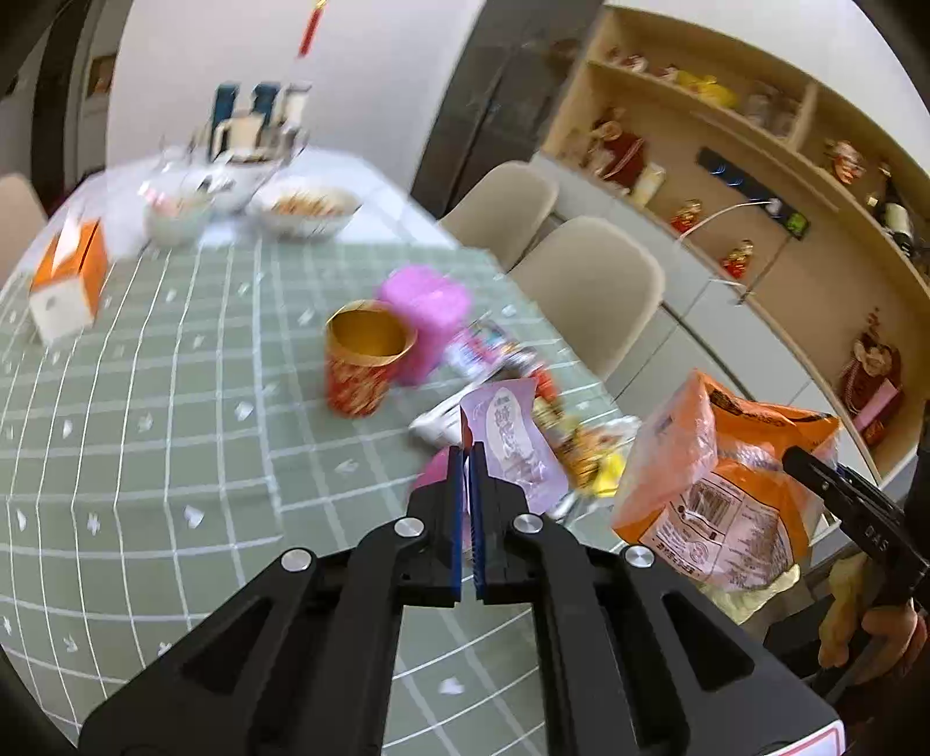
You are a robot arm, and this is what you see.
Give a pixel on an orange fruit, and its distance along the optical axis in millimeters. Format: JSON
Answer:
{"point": null, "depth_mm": null}
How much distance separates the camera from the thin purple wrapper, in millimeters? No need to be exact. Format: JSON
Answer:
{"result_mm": 154}
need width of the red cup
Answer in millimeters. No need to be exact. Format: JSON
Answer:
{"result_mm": 60}
